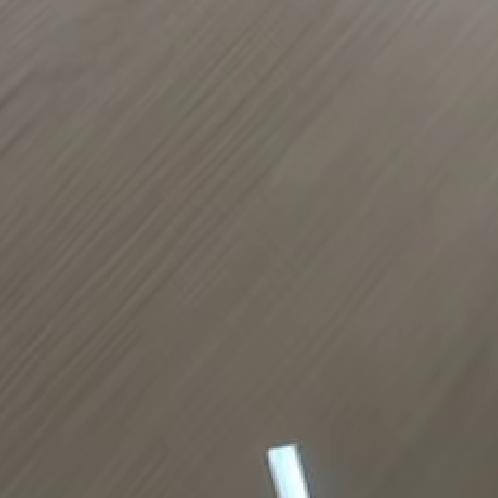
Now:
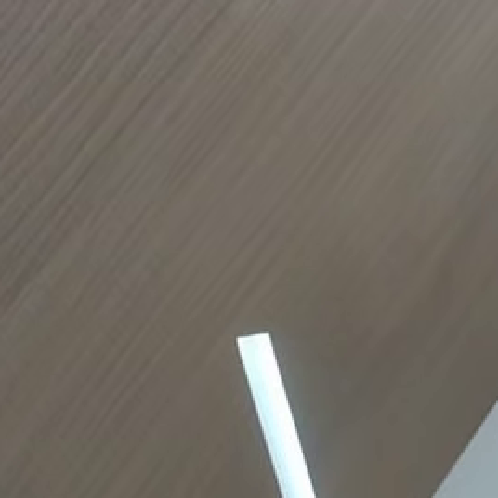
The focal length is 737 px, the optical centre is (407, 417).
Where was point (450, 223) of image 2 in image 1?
[463, 346]
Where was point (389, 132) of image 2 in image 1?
[406, 267]
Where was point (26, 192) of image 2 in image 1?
[92, 322]
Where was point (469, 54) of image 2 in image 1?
[478, 200]
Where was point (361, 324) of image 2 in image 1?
[379, 437]
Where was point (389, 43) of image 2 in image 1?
[406, 194]
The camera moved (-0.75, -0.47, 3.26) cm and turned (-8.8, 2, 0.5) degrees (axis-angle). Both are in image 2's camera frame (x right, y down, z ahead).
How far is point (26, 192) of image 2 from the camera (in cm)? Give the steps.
In image 1: (92, 322)
Lens distortion: small
Corrected for the turn = (92, 322) rotated by (8.8, -2, -0.5) degrees = (49, 204)
Disparity in x = 49 - 26 = 23 px
Pixels from centre = 49 - 407 = -358 px
Depth = (focal length · move right - pixels from centre · move ahead) / disparity = (737 · (-0.75) - (-358) · 3.26) / 23 = (-552.75 - (-1167.08)) / 23 = 614.33 / 23 = 26.7 cm
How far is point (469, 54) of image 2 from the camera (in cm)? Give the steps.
In image 1: (478, 200)
Lens distortion: small
Corrected for the turn = (478, 200) rotated by (8.8, -2, -0.5) degrees = (453, 70)
Disparity in x = 453 - 469 = -16 px
Pixels from centre = 453 - 407 = 46 px
Depth = (focal length · move right - pixels from centre · move ahead) / disparity = (737 · (-0.75) - 46 · 3.26) / (-16) = (-552.75 - 149.96) / (-16) = -702.71 / (-16) = 43.9 cm
